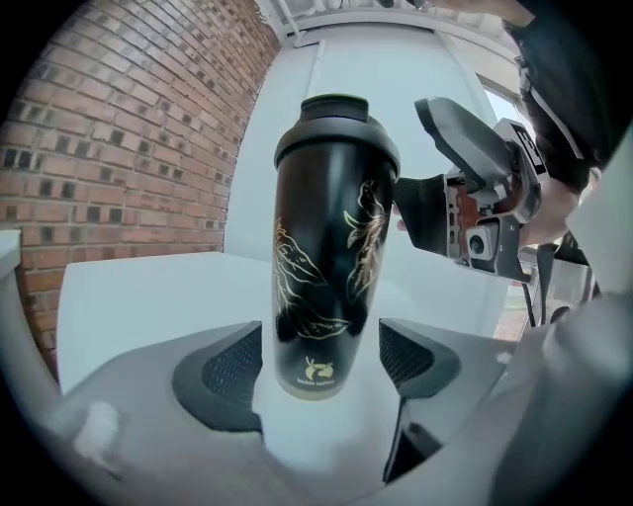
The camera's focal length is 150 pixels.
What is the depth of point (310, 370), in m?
0.08
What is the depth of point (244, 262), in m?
0.55
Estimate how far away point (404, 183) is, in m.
0.14
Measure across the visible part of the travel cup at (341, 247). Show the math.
True size ≈ 6.5 cm
Edge pixels: (273, 246), (384, 248)
Size in pixels = √((384 − 273)² + (248 − 246)²) = 111 px
